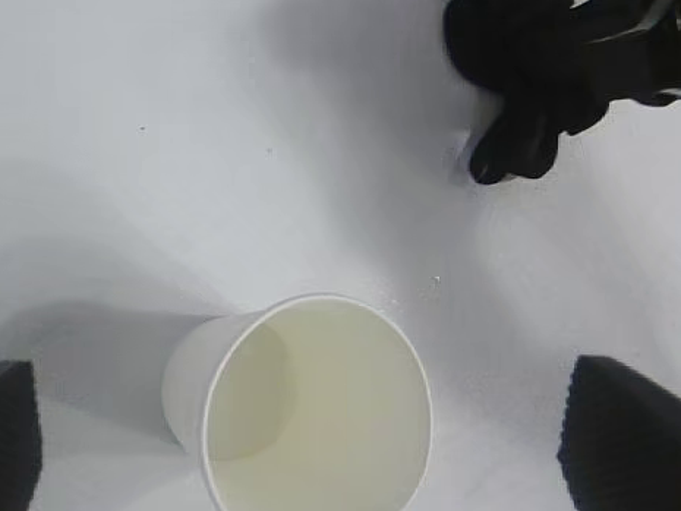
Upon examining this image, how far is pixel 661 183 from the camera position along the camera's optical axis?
0.362m

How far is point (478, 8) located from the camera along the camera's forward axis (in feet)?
1.016

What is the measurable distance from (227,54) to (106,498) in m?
0.155

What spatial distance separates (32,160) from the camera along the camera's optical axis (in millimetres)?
234

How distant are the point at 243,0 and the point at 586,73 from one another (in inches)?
4.98

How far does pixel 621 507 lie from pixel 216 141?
190 millimetres

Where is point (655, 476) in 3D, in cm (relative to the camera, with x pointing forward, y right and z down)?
(10.0, 4.0, 2.8)

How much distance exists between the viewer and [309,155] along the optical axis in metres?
0.280

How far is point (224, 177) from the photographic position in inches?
10.39

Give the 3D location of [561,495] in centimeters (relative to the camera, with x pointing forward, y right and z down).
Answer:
(32.8, 9.3, 10.1)

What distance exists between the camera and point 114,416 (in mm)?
243

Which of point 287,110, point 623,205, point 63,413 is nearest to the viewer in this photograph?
point 63,413

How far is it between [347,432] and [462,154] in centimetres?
12.8

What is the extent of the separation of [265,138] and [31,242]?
0.088 m

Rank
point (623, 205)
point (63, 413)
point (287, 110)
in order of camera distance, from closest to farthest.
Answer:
point (63, 413) < point (287, 110) < point (623, 205)

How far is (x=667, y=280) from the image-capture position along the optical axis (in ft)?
1.182

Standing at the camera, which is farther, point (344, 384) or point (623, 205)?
point (623, 205)

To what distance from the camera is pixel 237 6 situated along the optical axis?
0.882 ft

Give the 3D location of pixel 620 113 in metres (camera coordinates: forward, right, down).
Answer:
(0.354, 0.128, -0.066)

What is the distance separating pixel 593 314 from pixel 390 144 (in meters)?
0.123

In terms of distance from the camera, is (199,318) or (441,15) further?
(441,15)

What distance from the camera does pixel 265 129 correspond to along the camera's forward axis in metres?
0.272

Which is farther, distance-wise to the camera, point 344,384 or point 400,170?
point 400,170
